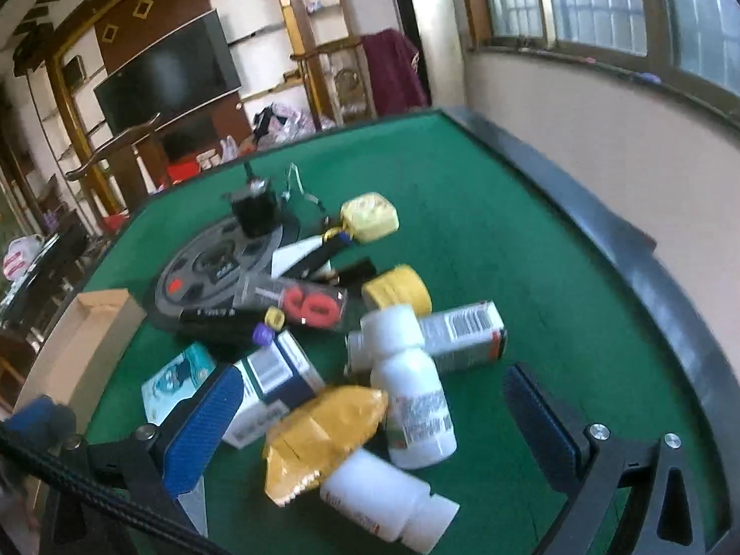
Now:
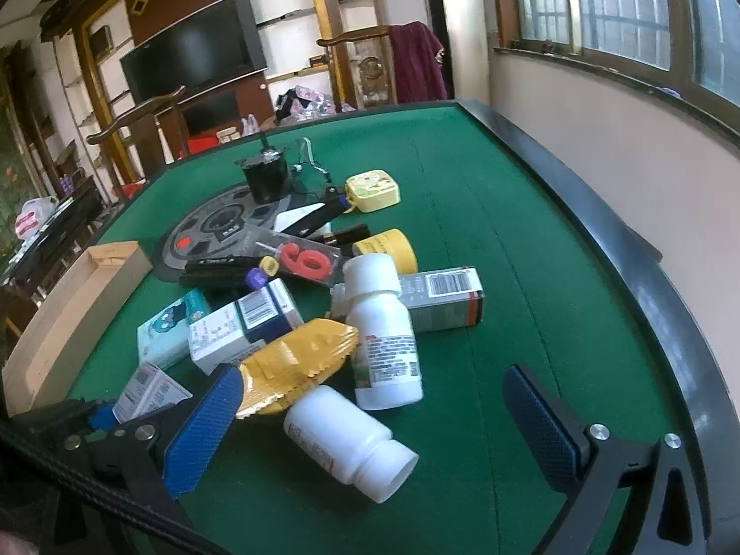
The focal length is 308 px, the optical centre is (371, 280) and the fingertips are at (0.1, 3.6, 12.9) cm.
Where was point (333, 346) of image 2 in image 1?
[365, 416]
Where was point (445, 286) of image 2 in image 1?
[466, 327]
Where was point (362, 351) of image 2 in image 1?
[394, 413]
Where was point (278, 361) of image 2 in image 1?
[309, 438]
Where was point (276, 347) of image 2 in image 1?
[305, 424]
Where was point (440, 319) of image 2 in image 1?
[463, 359]
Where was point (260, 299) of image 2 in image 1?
[271, 357]
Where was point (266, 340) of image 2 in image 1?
[286, 404]
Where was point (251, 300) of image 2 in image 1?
[261, 358]
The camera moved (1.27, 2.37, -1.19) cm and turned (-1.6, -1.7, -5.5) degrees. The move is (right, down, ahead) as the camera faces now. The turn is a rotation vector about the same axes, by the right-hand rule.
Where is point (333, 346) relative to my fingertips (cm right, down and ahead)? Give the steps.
Match in image 1: (365, 416)
Lens distortion: too large to triangulate
Estimated depth ≈ 13.6 cm
Right of the camera = (x − centre x) × depth ÷ focal length = (333 − 371) × 13.6 ÷ 308 = -1.7 cm
Down from the camera = (y − centre y) × depth ÷ focal length = (346 − 280) × 13.6 ÷ 308 = 2.9 cm
Offset = (right, down, depth) − fingertips = (-1.7, 2.9, 13.6) − (0.1, 3.6, 12.9) = (-1.8, -0.7, 0.7) cm
If I closed now, would that point be between the fingertips? maybe
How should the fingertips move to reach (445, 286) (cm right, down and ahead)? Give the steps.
Match in image 1: (466, 327)
Lens distortion: small
Without the rotation = (466, 327) rotated by (1.6, 1.7, 5.5) degrees = (471, 328)
Shift in y = 328 − 286 = 42 px
Pixels from centre = 328 − 280 = 48 px
Depth = (focal length × move down − pixels from centre × move ahead) ÷ shift = (308 × 2.37 − 48 × (-1.19)) ÷ 42 = (729.96 − (-57.12)) ÷ 42 = 787.08 ÷ 42 = 18.7 cm
Right of the camera = (x − centre x) × depth ÷ focal length = (445 − 371) × 18.7 ÷ 308 = 4.5 cm
Down from the camera = (y − centre y) × depth ÷ focal length = (286 − 280) × 18.7 ÷ 308 = 0.4 cm
Offset = (right, down, depth) − fingertips = (4.5, 0.4, 18.7) − (0.1, 3.6, 12.9) = (4.4, -3.2, 5.8) cm
If I closed now, would that point be between the fingertips? no
